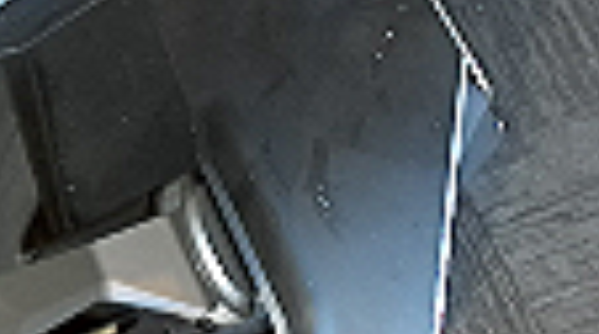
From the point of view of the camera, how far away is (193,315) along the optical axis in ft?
1.012

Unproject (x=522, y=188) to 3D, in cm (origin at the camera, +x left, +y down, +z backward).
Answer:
(-29.4, 2.8, -66.4)

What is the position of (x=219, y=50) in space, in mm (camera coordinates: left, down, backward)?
(76, -111, -431)

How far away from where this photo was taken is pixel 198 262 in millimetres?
330

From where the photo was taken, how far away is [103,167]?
47.2 centimetres

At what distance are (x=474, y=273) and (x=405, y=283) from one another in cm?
32.9

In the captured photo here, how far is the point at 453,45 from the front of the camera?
395mm

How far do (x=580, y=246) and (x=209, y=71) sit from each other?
538 millimetres

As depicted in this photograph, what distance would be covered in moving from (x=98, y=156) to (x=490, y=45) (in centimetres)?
53.4

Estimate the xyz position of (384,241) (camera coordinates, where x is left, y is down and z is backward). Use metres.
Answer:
(-0.068, 0.061, -0.394)

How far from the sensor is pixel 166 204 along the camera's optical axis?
0.343 m

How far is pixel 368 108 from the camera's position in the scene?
40.2 centimetres

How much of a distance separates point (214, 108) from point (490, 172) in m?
0.416

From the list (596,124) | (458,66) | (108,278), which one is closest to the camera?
(108,278)

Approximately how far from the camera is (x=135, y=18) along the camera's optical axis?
49.5cm

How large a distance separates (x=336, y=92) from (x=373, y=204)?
10.0 centimetres

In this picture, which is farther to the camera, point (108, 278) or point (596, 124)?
point (596, 124)

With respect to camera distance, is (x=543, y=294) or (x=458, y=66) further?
(x=543, y=294)

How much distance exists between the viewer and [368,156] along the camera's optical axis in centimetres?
40.0

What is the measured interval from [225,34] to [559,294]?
0.553 m

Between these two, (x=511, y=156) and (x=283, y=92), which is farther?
(x=511, y=156)

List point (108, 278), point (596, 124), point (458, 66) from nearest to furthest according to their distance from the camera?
point (108, 278) → point (458, 66) → point (596, 124)

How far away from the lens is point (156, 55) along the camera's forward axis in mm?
480
